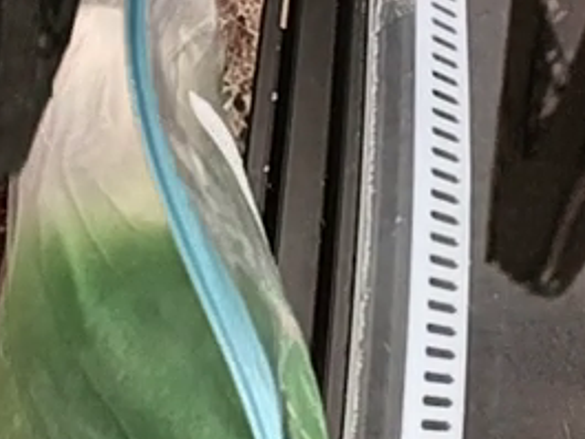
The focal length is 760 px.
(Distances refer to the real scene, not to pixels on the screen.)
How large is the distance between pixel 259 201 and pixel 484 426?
0.505 ft

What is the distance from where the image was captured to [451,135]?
14.81 inches

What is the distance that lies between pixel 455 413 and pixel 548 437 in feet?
0.229

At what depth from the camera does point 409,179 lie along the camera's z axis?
0.352m

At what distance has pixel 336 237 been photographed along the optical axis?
0.322m

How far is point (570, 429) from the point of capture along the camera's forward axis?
14.96 inches

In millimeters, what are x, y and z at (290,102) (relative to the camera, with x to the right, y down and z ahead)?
(-1, -51, 326)

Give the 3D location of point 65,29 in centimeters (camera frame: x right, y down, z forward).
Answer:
(-2.5, -2.1, 7.9)

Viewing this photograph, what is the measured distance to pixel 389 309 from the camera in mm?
328

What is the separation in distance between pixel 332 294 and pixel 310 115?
0.258 ft

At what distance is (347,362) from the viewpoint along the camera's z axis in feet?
1.018

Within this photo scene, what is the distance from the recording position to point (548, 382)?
1.237 ft

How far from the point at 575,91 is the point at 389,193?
0.278 metres

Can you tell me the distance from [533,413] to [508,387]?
24 millimetres

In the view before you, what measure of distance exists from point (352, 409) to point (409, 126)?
13.8 centimetres

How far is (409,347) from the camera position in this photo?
12.98 inches

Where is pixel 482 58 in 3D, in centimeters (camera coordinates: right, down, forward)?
(10.6, -8.9, 40.7)

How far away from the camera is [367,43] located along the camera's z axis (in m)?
0.358
